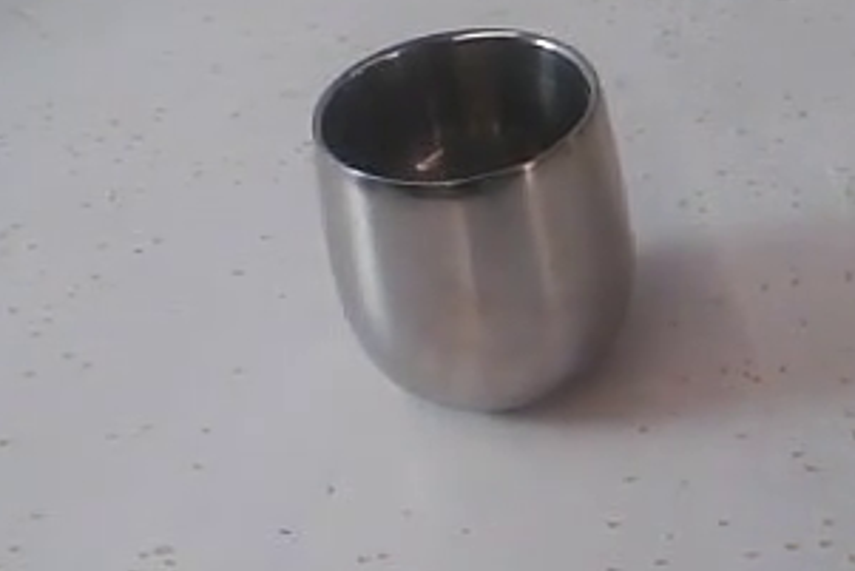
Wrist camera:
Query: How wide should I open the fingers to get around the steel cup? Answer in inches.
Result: 2.8 in
